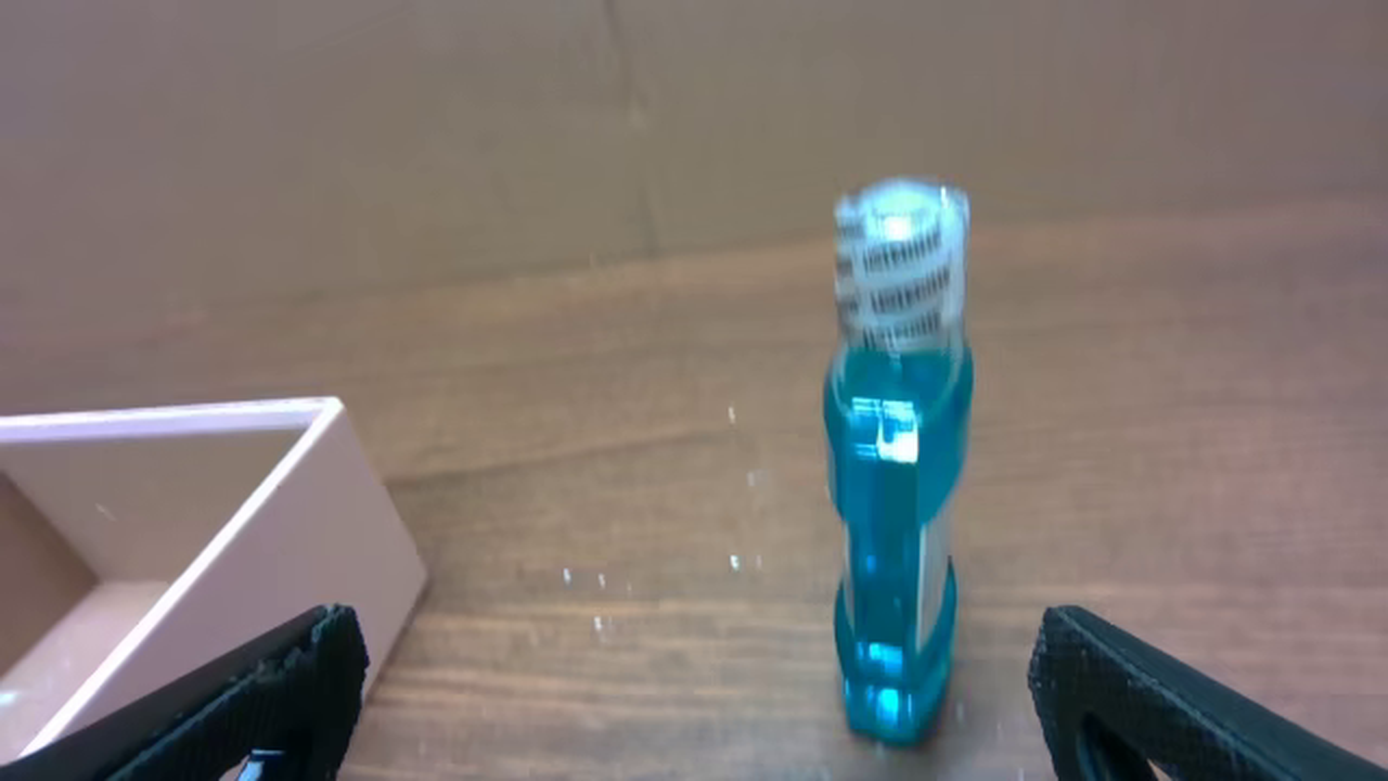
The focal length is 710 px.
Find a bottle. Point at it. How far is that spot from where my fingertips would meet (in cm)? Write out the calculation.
Where the fingertips would meet: pixel (686, 646), depth ≈ 9.5 cm
Bottle: pixel (898, 382), depth ≈ 17.1 cm
Ahead = object depth - fingertip depth = 17.1 - 9.5 = 7.6 cm
Right of the fingertips ≈ 5.2 cm
Down from the fingertips ≈ -3.6 cm
Distance = √(ahead² + right² + down²) = √(7.6² + 5.2² + (-3.6)²) = 9.9 cm
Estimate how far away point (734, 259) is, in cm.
58.4
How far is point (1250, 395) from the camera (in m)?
0.352
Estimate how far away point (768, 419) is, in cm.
39.6
